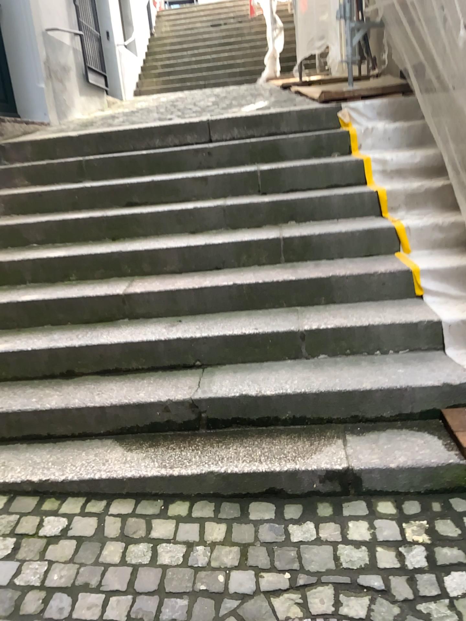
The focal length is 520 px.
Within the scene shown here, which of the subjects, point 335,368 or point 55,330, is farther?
point 55,330

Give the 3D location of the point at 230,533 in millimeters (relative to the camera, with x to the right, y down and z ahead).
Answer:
(-5, 806, 1822)

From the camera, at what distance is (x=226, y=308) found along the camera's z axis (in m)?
2.70

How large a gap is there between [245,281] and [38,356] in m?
1.12

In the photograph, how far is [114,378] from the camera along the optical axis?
2.48 m

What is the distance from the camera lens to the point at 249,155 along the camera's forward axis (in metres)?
3.69

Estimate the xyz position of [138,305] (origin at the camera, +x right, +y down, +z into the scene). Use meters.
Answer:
(-0.50, 0.01, 2.77)

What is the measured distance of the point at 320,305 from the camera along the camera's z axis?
2.64 m

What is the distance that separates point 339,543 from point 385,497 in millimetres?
283

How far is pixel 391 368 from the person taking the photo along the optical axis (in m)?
2.29

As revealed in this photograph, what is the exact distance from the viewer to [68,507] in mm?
1981

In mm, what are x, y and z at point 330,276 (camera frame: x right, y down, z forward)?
(513, -142, 2717)

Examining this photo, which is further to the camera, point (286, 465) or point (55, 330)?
point (55, 330)

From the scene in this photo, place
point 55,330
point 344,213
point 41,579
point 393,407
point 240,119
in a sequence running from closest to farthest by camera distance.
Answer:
point 41,579
point 393,407
point 55,330
point 344,213
point 240,119

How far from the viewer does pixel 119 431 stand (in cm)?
231

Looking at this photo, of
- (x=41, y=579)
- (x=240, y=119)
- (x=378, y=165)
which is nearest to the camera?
(x=41, y=579)

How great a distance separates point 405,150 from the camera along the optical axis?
11.1 ft

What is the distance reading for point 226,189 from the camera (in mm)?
3447

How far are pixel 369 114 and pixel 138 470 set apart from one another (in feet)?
9.44

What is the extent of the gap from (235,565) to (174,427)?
0.70 metres

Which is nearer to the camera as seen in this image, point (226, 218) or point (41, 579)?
point (41, 579)

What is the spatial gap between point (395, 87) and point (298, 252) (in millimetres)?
1660

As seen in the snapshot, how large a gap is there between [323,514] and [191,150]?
107 inches
